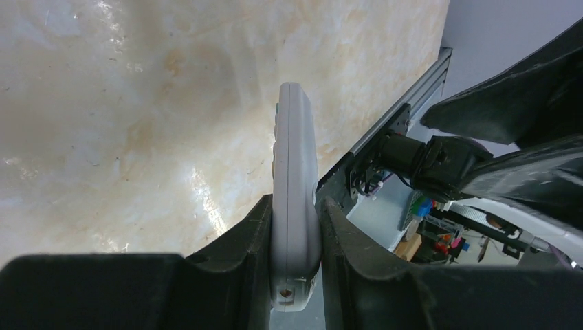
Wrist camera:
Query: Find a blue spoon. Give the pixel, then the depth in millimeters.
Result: no blue spoon in this image
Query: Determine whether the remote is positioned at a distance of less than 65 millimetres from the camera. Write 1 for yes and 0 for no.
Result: 0
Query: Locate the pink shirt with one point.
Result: not in this picture
